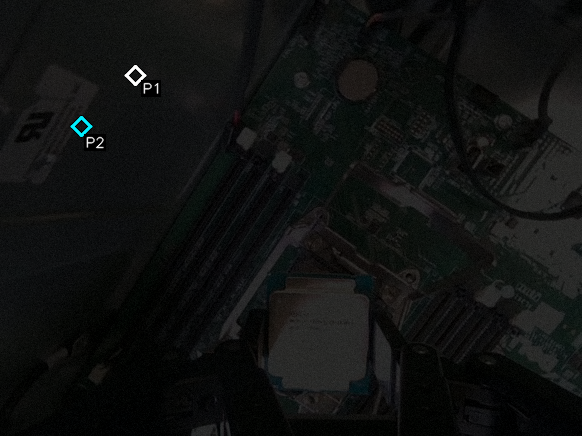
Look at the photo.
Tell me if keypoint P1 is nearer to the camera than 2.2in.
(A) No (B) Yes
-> (A) No
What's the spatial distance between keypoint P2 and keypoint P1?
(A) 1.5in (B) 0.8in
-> (B) 0.8in
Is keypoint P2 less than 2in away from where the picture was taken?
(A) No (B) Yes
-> (A) No
